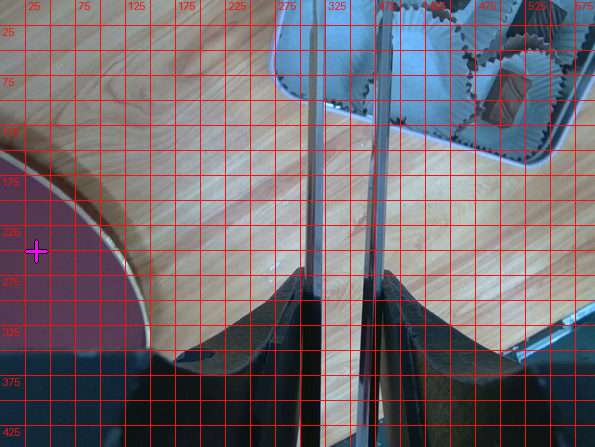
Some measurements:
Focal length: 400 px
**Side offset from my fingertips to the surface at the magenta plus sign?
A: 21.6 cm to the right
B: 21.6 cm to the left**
B

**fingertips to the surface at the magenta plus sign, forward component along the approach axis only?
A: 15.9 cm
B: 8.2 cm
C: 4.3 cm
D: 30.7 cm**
B

